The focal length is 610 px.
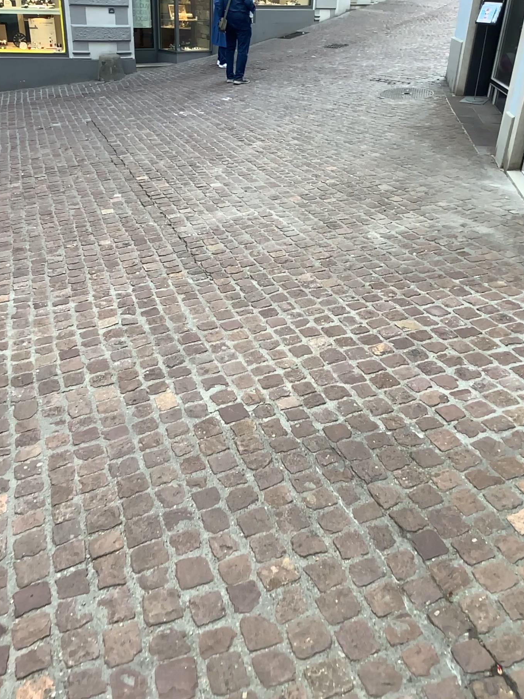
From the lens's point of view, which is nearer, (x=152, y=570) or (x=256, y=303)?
(x=152, y=570)

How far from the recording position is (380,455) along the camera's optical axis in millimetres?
2084

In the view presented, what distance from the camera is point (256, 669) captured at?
1478 mm

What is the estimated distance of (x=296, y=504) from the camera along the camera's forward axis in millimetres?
1914

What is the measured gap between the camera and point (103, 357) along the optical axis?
2768 mm

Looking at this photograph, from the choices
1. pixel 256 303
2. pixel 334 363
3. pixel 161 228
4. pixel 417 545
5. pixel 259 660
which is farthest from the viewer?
pixel 161 228

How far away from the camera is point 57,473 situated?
6.98 ft

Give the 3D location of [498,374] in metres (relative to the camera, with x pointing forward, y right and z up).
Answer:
(2.45, 0.94, -0.10)

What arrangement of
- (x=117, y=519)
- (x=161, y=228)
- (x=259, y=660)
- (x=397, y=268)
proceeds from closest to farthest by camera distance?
(x=259, y=660) < (x=117, y=519) < (x=397, y=268) < (x=161, y=228)

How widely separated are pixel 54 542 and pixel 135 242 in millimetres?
2484

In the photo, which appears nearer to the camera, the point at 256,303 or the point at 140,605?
the point at 140,605

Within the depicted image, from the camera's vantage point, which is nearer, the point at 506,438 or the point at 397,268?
the point at 506,438

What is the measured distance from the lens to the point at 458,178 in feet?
15.7

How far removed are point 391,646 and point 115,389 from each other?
4.92 ft

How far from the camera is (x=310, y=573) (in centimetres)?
169

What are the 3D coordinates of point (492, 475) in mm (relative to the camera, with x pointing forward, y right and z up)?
(1965, 733, -402)

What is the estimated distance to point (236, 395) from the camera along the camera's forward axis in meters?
2.44

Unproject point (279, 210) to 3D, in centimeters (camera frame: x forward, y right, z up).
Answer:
(430, 12, 98)

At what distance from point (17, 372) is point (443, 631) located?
204cm

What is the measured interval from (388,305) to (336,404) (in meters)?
0.84

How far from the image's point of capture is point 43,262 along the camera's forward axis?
3.82 meters

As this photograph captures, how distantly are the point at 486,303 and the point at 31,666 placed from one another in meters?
2.44

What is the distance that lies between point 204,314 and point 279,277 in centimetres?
54
